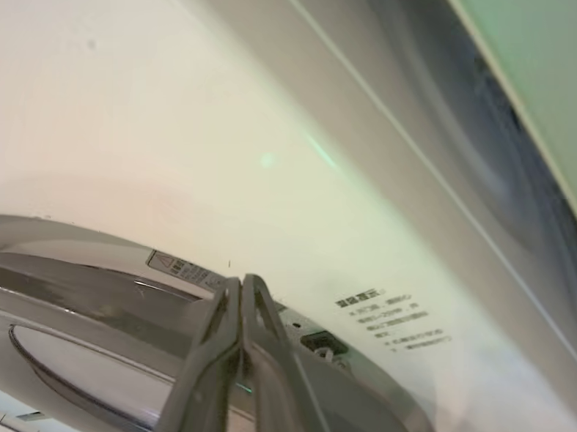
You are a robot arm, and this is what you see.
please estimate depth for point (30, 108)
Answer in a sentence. The scene depth at point (30, 108) is 113 mm.
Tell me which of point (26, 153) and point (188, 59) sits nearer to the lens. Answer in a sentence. Comparing point (26, 153) and point (188, 59), the smaller distance from the camera belongs to point (188, 59).
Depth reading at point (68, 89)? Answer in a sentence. The depth of point (68, 89) is 105 mm.
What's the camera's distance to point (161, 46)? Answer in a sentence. The camera is separated from point (161, 46) by 88 mm.
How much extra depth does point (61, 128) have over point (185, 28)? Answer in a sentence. Taking point (185, 28) as the reference, point (61, 128) is farther away by 33 mm.
